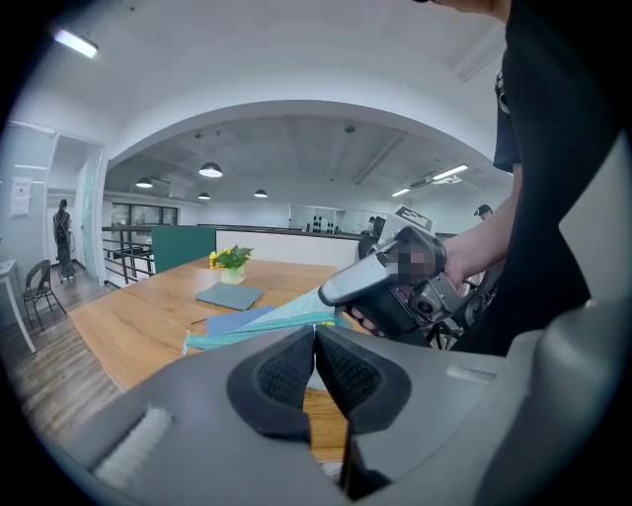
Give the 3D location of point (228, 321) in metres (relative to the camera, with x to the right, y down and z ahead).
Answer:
(-0.235, 0.191, 0.350)

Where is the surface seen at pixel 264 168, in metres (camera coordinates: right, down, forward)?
(-1.799, -2.948, 4.733)

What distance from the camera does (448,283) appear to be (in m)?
0.13

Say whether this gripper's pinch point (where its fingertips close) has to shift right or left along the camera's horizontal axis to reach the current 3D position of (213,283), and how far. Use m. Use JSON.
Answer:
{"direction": "left", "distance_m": 0.459}

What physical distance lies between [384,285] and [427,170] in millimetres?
5393

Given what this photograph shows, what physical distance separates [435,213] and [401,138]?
309.6 cm

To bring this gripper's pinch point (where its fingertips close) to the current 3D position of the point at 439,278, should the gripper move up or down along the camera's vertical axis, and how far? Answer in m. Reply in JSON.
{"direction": "up", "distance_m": 0.024}

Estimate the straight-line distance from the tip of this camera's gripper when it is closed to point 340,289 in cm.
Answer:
3.6

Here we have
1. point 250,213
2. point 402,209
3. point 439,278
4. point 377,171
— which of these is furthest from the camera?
point 250,213

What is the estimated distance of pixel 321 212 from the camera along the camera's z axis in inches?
227.56

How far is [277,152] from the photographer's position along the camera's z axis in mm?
3808

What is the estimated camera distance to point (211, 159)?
12.222ft

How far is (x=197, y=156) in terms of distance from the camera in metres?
3.37

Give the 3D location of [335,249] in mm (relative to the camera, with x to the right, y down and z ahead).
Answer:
(142, -14, 1033)

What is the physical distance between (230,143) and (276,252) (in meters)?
4.04

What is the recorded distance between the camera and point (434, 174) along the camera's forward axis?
11.403 ft

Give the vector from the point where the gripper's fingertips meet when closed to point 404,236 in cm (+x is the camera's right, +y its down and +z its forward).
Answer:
(9.4, -7.0, 4.4)

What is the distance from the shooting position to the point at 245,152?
11.984 feet

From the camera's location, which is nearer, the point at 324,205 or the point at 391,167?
the point at 391,167

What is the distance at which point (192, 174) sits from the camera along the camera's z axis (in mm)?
4344

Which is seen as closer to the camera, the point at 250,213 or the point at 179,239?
the point at 179,239

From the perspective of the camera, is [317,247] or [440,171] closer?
[317,247]

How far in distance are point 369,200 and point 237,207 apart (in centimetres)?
524.2

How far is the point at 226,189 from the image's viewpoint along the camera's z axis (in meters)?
5.11

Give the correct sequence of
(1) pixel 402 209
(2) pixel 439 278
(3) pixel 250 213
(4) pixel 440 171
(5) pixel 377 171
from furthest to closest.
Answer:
(3) pixel 250 213
(5) pixel 377 171
(4) pixel 440 171
(1) pixel 402 209
(2) pixel 439 278

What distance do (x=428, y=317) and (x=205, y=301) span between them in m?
0.59

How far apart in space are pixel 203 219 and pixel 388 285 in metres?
6.95
